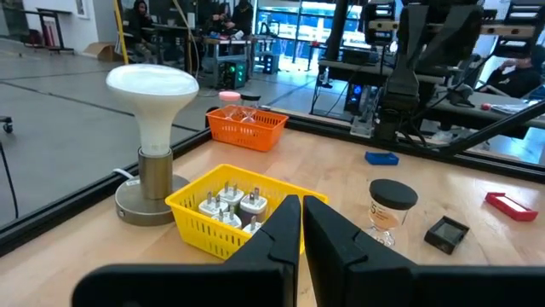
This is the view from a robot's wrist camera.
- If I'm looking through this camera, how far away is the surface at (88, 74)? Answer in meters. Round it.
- About 4.69 m
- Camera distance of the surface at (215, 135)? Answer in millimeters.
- About 594 mm
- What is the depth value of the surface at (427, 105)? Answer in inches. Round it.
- About 37 in
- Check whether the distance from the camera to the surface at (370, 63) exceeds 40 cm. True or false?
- True
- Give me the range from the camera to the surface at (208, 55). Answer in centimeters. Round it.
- About 464 cm
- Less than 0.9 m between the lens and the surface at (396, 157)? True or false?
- True
